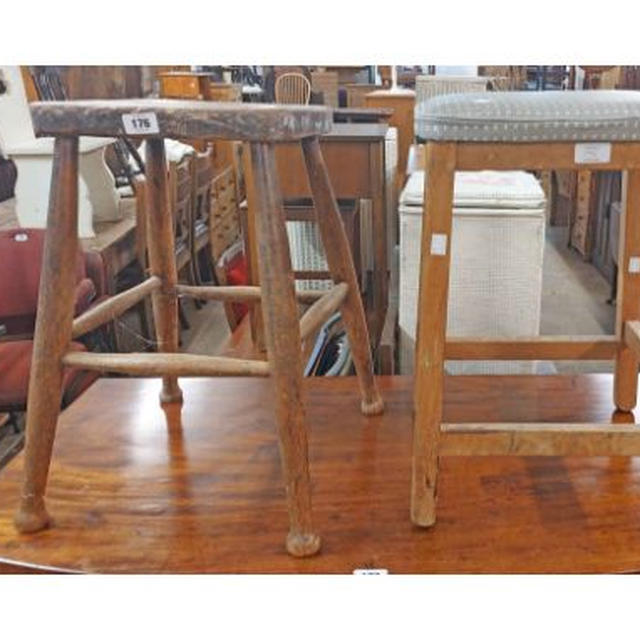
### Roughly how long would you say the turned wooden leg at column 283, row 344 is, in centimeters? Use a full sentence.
Judging from the image, the turned wooden leg at column 283, row 344 is about 43.0 centimeters long.

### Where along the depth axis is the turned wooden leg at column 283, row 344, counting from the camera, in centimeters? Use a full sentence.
The distance between the lens and the turned wooden leg at column 283, row 344 is 107.6 centimeters.

